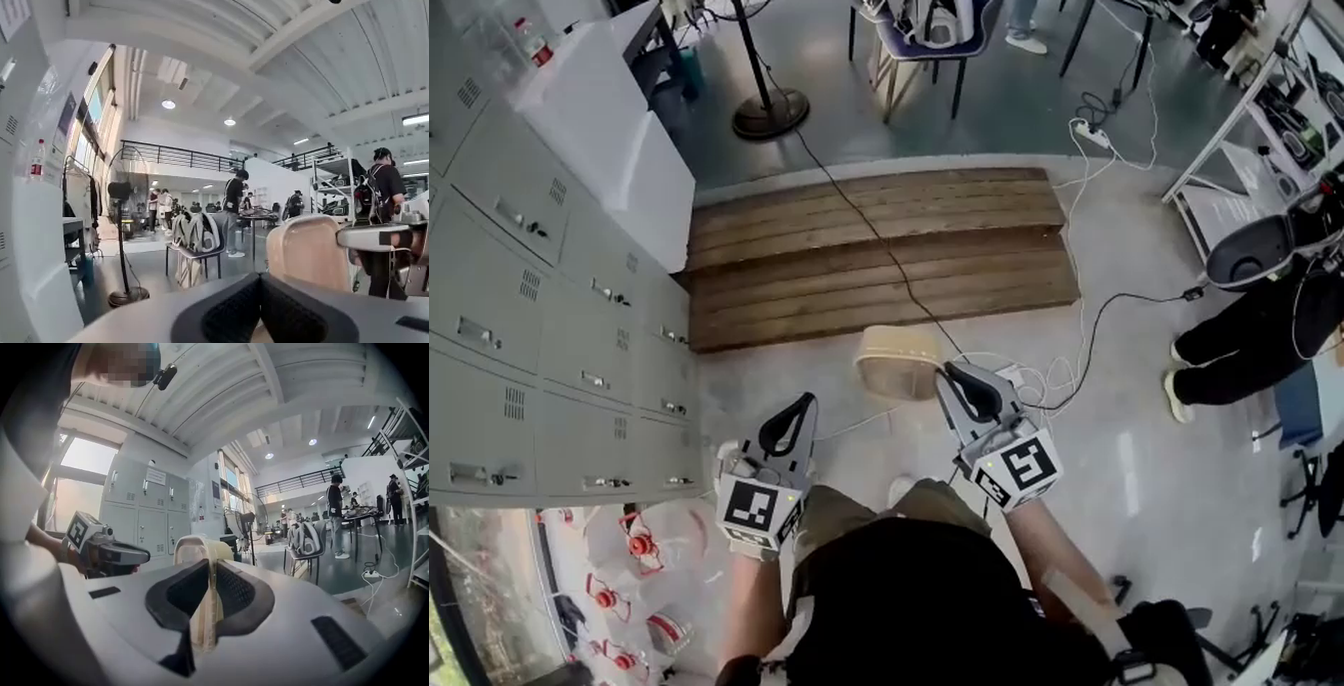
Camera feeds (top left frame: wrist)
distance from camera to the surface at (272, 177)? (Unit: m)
About 6.048 m.

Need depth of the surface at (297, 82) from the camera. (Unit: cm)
Looks like 191.2 cm.

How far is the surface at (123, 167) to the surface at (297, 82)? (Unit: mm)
Around 5866 mm.

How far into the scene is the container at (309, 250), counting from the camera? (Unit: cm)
About 16.4 cm from the camera.

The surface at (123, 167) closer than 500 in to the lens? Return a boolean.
True

